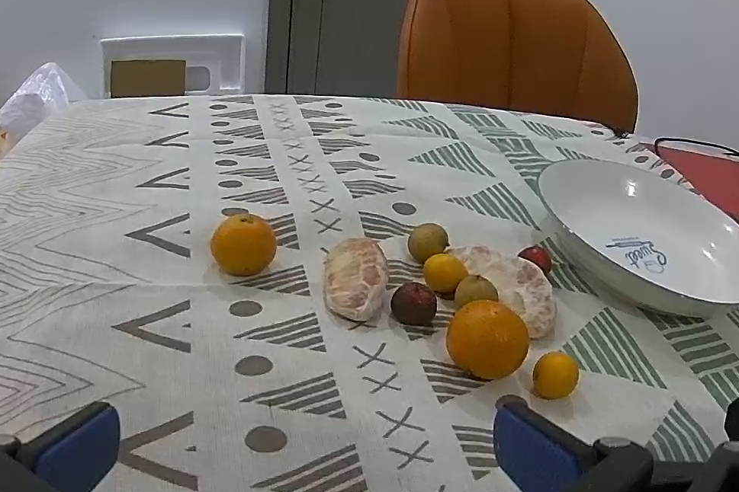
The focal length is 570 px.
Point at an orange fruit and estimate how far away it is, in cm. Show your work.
Position in the image: (486, 336)
Edges: (469, 372), (506, 306)
Size in the image = sqrt((506 - 469)^2 + (372 - 306)^2) = 76 px
Real size ≈ 3.8 cm
Depth = focal length * real size / size in the image = 570 * 3.8 / 76 = 28.5 cm
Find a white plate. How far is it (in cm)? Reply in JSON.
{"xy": [647, 236], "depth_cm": 42.1}
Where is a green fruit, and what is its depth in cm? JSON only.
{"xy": [427, 240], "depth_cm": 36.0}
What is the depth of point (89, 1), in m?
1.54
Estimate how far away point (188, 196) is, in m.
0.41
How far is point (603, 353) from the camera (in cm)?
30.3
